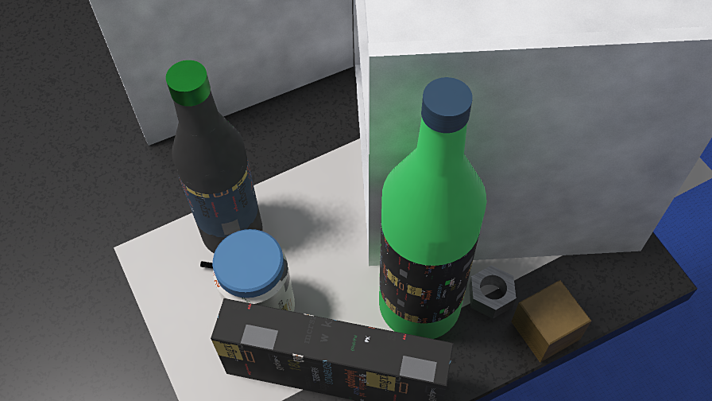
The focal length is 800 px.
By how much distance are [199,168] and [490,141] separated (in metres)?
0.23

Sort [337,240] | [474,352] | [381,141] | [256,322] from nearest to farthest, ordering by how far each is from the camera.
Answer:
[381,141], [256,322], [474,352], [337,240]

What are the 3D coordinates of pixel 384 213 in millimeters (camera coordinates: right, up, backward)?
(21, -10, -582)

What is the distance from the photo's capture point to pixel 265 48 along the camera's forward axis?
797mm

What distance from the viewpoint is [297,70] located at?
84.7 cm

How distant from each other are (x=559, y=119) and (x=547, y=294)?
184 mm

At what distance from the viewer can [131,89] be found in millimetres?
758

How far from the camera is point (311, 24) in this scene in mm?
800

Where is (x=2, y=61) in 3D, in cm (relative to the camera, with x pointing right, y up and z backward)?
(-39.7, 15.6, -89.9)

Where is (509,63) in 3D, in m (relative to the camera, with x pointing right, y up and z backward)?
(0.100, 0.089, -0.521)

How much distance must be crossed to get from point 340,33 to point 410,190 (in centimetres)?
33.4

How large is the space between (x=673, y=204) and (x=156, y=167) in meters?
1.38

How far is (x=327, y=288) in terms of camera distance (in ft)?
2.46

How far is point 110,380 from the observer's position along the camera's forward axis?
705mm

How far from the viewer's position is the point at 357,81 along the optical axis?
86.3 cm

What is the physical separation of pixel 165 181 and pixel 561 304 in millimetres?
406

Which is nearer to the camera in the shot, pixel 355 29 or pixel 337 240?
pixel 337 240

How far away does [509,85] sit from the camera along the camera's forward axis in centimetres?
54.0

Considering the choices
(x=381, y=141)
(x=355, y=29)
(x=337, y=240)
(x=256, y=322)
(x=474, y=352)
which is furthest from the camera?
(x=355, y=29)

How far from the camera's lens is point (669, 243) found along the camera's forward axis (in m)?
1.78

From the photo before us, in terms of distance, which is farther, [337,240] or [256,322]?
[337,240]

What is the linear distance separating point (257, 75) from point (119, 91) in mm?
166

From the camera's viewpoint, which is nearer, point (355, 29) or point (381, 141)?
point (381, 141)
